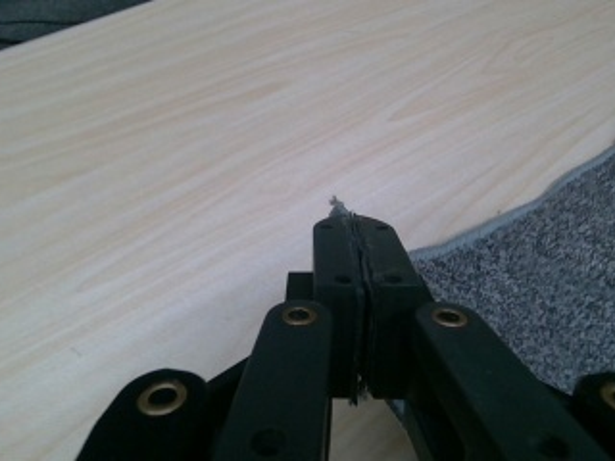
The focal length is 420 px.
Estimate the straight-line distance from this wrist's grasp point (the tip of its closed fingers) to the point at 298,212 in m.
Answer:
0.094

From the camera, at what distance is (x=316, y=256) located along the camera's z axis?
95 mm

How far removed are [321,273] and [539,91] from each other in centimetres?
22.7

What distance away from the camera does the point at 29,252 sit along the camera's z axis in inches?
7.68

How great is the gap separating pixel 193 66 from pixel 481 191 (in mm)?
183

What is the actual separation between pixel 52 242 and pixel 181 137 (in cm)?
8.2

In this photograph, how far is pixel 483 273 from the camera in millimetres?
189

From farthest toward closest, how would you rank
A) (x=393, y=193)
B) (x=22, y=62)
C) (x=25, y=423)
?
(x=22, y=62) > (x=393, y=193) > (x=25, y=423)

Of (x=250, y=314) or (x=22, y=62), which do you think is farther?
(x=22, y=62)

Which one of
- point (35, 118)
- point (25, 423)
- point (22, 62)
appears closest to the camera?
point (25, 423)

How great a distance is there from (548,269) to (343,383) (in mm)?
149

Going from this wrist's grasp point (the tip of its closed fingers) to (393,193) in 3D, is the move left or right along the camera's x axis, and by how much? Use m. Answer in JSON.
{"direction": "right", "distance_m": 0.031}

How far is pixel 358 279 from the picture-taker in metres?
0.087

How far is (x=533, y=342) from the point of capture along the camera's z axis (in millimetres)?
173

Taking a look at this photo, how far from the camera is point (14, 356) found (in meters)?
0.172

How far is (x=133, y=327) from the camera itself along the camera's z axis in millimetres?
178

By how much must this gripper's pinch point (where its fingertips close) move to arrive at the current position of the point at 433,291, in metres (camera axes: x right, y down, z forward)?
(0.044, 0.019, 0.071)

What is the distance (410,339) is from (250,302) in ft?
0.367

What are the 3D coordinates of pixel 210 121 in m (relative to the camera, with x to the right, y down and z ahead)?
(-0.054, -0.060, 0.233)

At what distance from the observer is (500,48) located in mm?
262

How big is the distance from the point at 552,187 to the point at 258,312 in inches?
6.35

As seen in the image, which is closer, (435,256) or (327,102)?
(435,256)

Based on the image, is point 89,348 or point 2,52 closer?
point 89,348

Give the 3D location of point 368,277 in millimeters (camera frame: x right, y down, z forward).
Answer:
(13, 10, 89)

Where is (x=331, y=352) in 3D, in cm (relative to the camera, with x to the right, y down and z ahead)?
(0.4, 2.0, 6.7)

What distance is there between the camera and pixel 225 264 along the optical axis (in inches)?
7.54

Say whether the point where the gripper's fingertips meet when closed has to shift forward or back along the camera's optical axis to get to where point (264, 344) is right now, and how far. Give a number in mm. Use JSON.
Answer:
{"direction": "back", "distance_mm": 47}
